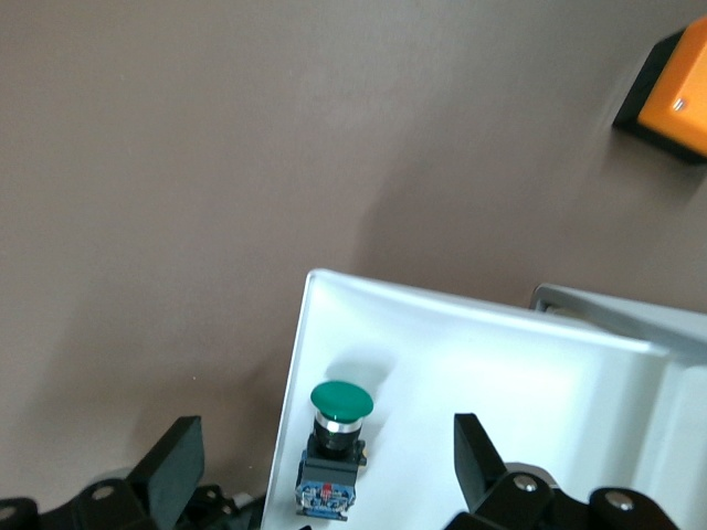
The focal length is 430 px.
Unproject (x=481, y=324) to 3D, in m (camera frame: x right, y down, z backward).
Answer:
(0.075, 0.035, -0.258)

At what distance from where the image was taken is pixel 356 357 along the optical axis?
26.6 centimetres

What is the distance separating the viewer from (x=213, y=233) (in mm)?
342

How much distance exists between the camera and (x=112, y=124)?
328mm

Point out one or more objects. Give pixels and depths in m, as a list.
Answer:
- small green-capped push button (334,443): 0.238 m

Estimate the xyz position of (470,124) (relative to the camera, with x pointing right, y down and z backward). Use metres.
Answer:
(0.089, -0.111, -0.333)

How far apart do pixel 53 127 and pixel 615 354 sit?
1.388ft

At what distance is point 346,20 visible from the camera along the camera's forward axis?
320 millimetres

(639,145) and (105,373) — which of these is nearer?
(639,145)

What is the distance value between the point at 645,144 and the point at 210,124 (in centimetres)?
34.2

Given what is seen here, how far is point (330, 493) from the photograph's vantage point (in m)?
0.239

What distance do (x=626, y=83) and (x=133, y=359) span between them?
1.495 ft

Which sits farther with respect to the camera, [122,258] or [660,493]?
[122,258]

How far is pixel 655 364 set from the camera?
218 millimetres

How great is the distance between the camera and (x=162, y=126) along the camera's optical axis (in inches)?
12.95

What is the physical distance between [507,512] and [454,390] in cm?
18.0

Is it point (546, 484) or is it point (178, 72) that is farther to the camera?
point (178, 72)

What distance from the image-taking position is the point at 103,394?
0.360 metres
